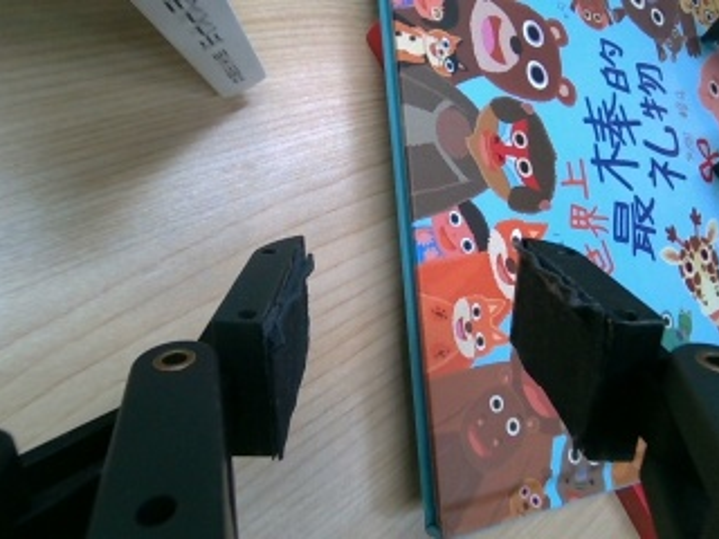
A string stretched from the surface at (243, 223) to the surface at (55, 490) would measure 98 millimetres.
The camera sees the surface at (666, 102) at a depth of 229 millimetres.
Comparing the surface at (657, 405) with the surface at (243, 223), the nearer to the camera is the surface at (657, 405).
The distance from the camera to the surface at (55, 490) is 62 millimetres.
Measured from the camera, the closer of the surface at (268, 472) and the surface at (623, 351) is the surface at (623, 351).
